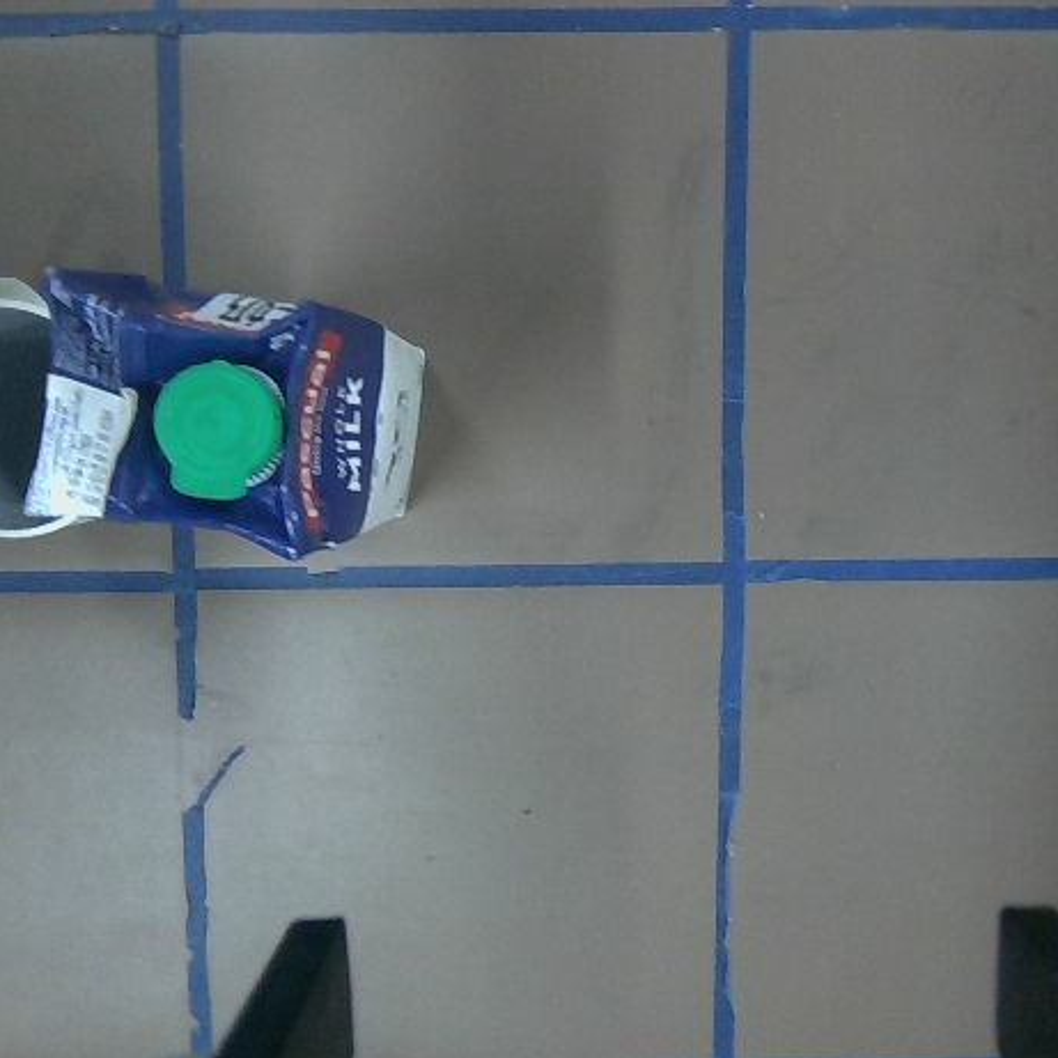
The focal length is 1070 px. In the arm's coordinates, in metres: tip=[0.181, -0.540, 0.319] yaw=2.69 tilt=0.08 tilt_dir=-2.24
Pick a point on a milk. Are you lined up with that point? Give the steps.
Milk: pixel (299, 437)
Where the gripper would land: (605, 654)
Error right in the image ≈ -0.093 m
Error up in the image ≈ 0.088 m
Image right, in the arm's axes = (cos(yaw), sin(yaw)) = (cos(2.69), sin(2.69)) = (-0.900, 0.436)
Image up, in the arm's axes = (-sin(yaw), cos(yaw)) = (-0.436, -0.900)
Move = error right * image right + error up * image up = -0.093 * (-0.900, 0.436) + 0.088 * (-0.436, -0.900) = (0.045, -0.120) m
Goal = tip + move = (0.181, -0.540) + (0.045, -0.120) = (0.226, -0.660) m
Length of the move = sqrt(0.045^2 + (-0.120)^2) = 0.128 m
Lined up (within 0.02 m)? 0.128 >= 0.02, so no
